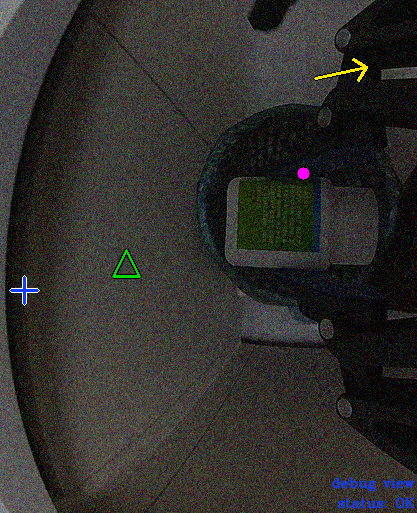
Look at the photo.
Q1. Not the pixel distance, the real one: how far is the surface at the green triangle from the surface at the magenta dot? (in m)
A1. 0.175 metres

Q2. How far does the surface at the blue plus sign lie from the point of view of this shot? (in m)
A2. 0.131 metres

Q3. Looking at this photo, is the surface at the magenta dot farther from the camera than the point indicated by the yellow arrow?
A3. yes

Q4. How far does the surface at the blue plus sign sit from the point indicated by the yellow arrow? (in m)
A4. 0.186 metres

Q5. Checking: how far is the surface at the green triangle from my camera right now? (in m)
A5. 0.232 metres

